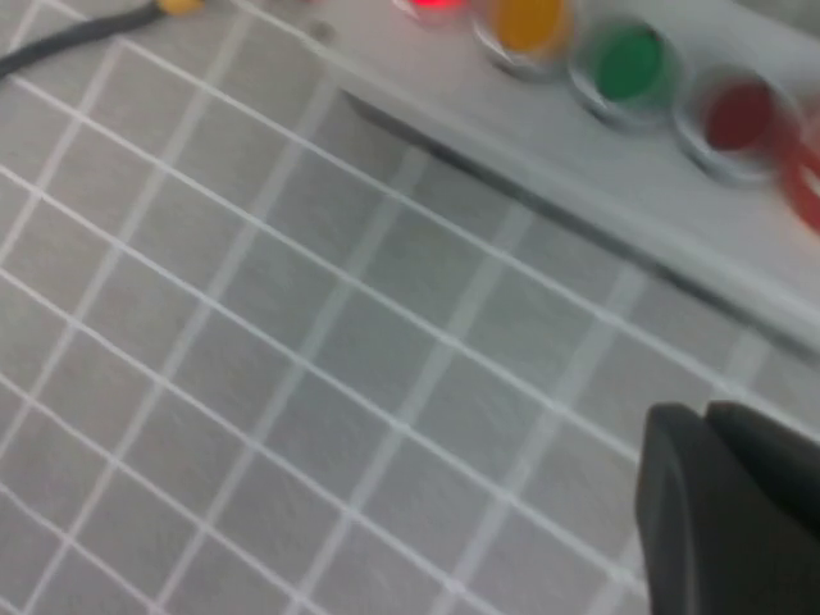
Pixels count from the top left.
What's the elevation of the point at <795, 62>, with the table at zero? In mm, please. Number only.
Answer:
71
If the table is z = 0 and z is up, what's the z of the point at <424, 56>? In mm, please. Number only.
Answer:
66
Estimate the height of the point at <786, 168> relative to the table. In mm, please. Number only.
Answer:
81
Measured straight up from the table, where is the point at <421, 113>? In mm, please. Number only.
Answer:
62
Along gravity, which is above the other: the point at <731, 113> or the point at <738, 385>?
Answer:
point at <731, 113>
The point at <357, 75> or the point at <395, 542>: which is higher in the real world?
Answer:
point at <357, 75>
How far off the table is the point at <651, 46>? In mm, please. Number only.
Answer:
80
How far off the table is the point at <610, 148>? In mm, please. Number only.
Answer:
66
